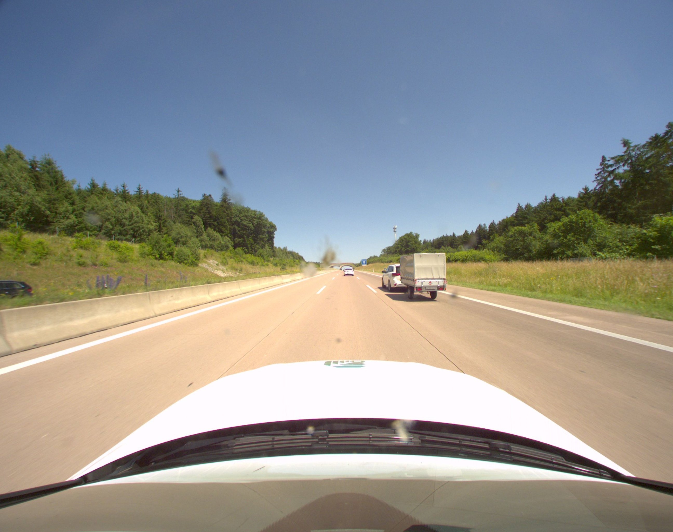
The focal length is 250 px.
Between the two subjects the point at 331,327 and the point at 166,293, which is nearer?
the point at 331,327

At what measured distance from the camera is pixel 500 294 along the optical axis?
1262 centimetres

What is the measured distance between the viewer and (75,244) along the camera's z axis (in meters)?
36.2

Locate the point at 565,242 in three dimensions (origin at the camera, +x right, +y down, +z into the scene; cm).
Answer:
(3348, -322, 3764)

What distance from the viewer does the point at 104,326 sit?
6491mm

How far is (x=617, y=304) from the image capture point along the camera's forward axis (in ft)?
28.7

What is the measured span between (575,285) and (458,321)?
413 inches

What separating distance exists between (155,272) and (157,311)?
138 ft

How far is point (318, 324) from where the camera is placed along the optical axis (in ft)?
21.8

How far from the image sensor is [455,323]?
6.54 metres

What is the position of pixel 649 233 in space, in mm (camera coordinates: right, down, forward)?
(24794, -2432, 20251)

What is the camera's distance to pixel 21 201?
35.6 metres

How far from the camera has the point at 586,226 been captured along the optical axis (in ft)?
114

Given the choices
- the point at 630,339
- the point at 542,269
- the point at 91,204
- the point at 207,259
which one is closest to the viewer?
the point at 630,339

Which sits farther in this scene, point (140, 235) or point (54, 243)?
point (140, 235)

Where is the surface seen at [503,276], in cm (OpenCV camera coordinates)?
(1285, 96, 1993)

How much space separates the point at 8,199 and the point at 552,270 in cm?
6182

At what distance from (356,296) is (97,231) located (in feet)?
215

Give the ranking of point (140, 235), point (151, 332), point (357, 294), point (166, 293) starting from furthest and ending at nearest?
point (140, 235)
point (357, 294)
point (166, 293)
point (151, 332)

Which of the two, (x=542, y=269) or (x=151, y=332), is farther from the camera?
(x=542, y=269)

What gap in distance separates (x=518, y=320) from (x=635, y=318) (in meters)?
3.28

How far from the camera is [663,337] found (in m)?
5.04

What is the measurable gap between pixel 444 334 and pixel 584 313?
5.47m
